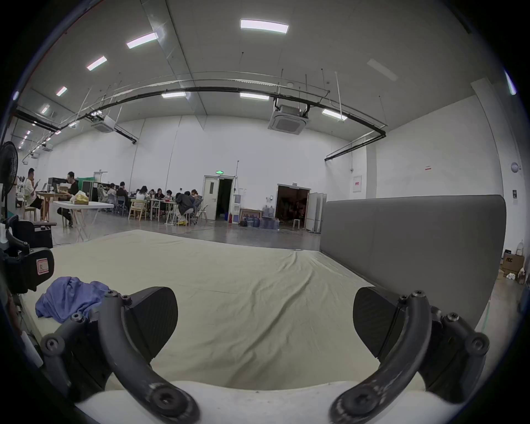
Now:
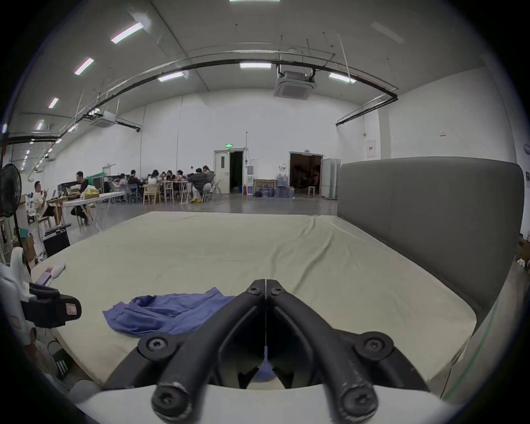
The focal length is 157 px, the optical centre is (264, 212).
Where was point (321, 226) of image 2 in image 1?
[303, 261]
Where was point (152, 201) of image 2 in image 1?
[137, 216]
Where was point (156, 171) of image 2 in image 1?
[145, 187]
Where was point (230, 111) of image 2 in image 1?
[225, 139]
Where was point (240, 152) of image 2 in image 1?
[230, 180]
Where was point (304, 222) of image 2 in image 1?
[287, 256]
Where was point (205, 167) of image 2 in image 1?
[194, 191]
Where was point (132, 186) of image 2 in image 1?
[120, 198]
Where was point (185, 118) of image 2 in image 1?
[180, 139]
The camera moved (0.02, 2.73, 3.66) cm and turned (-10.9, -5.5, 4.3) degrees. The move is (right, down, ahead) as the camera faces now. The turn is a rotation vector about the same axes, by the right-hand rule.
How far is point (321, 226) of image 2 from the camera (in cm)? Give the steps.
Same point in image 1: (303, 261)
Lens distortion: small
With the camera's turn undone = (303, 261) rotated by (10.9, 5.5, -4.3) degrees = (320, 227)
Shift in x = 320 − 321 = -1 px, too small to triangulate
Estimated depth ≈ 110.1 cm
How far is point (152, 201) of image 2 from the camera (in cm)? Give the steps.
Same point in image 1: (137, 216)
Lens distortion: too large to triangulate
Estimated depth ≈ 470.8 cm
